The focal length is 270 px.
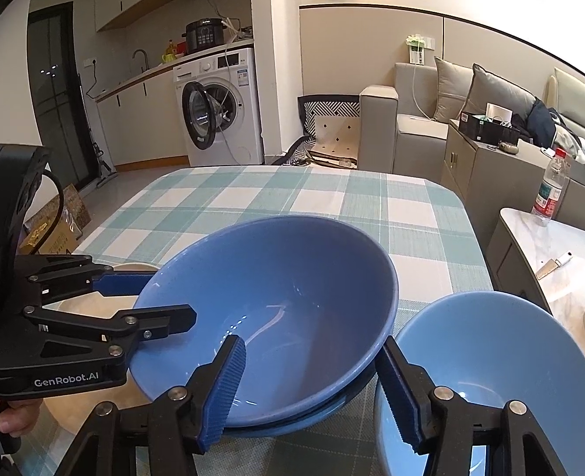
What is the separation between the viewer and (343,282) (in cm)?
18.5

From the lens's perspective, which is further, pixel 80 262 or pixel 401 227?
pixel 401 227

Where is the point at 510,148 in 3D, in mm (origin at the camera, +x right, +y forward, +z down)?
(620, 557, -291)

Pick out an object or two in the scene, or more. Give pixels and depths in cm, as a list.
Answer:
- lighter blue bowl (495, 375): 14.0 cm
- cream plate (92, 309): 27.2 cm
- dark blue plate (324, 414): 9.5 cm
- large blue bowl (280, 305): 21.1 cm

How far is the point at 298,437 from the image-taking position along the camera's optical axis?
0.158 meters

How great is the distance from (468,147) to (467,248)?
0.562m

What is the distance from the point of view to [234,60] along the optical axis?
54.07 inches

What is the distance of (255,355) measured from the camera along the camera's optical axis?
184mm

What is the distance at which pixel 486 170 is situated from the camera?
0.604 metres

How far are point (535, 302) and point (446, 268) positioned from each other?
0.303 metres

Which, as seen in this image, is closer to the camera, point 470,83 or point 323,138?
point 470,83

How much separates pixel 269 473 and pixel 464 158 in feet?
3.020

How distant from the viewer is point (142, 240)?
1.298 feet

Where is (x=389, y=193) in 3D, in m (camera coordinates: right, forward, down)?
(0.166, 0.444, -0.082)

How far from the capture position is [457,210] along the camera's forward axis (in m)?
0.392

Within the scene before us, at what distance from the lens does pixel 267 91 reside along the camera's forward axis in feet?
4.919

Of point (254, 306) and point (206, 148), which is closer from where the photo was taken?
point (254, 306)
